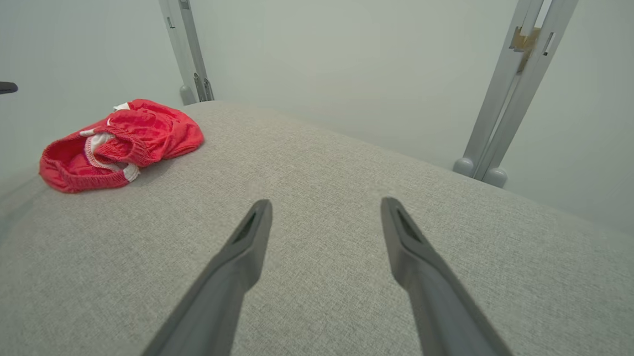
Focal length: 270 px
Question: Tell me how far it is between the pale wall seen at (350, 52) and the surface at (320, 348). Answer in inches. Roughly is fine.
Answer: ~25 in

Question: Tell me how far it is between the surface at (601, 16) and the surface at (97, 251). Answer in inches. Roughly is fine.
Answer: ~28 in

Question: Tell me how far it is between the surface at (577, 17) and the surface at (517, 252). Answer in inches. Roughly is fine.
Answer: ~16 in

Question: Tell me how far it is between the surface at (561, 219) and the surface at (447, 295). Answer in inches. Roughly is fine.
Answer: ~12 in

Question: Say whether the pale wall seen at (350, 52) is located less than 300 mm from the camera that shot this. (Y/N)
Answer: N

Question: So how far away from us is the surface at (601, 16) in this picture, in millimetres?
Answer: ~377 mm

